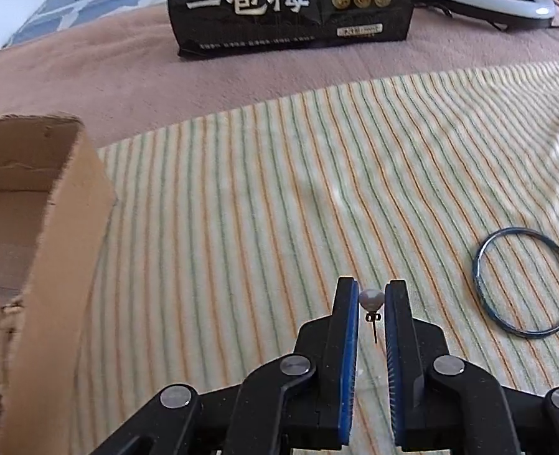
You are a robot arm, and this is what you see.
**Question:** Of the two, the point at 241,232 and the point at 136,64, which is closest to the camera? Tell me briefly.
**Answer:** the point at 241,232

**Question:** Measure the straight-line distance from the point at 95,70 to the point at 366,43. (in centimeters) Tell me briefly.
**Answer:** Best guess: 28.3 cm.

**Question:** Tell me the distance from the camera to the point at 526,135. (in centimeters) Answer in a sentence.
**Answer:** I'd say 24.6 cm.

